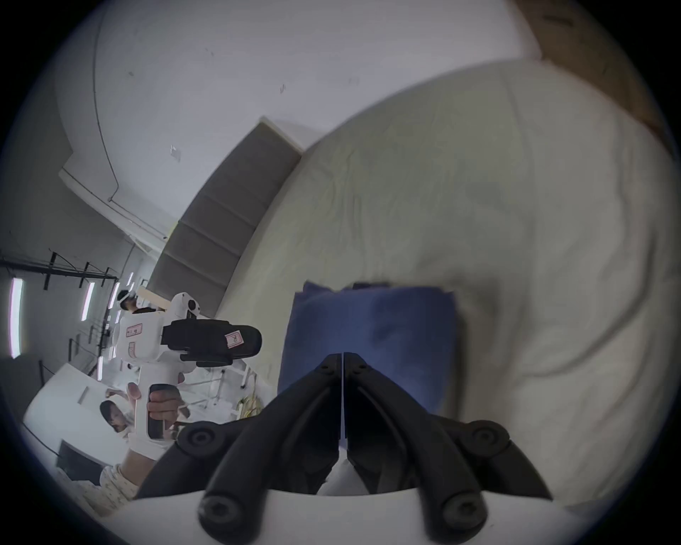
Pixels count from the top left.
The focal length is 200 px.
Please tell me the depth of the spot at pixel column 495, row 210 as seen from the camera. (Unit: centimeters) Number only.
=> 19.2
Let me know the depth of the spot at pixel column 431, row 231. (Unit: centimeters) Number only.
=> 24.6
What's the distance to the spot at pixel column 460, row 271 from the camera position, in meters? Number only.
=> 0.196
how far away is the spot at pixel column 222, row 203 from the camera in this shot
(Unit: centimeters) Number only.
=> 81.9
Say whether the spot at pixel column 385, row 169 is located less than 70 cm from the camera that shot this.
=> yes
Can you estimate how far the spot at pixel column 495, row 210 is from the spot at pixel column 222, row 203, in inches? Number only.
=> 39.9
